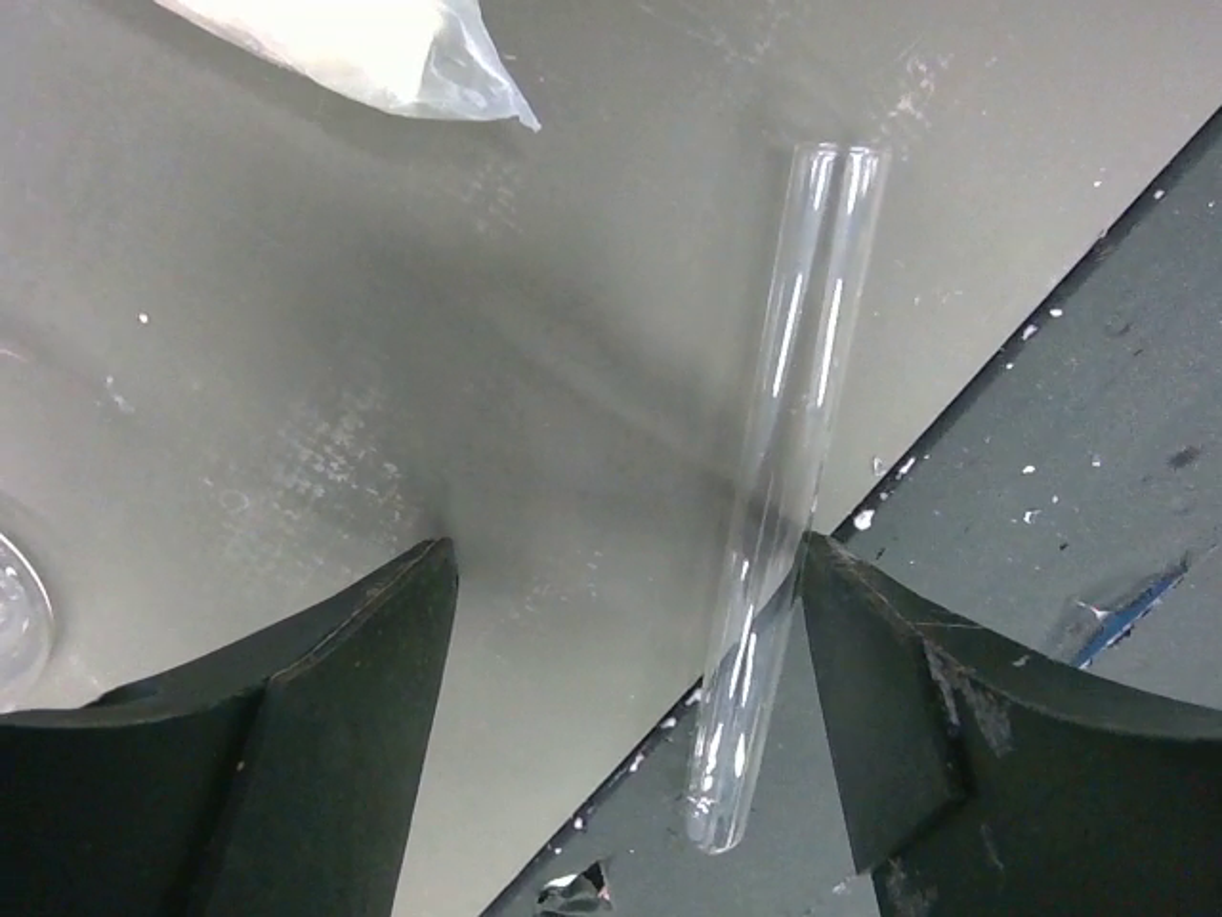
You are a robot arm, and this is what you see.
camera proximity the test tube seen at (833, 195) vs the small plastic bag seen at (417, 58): The small plastic bag.
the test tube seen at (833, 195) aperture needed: 1.6 centimetres.
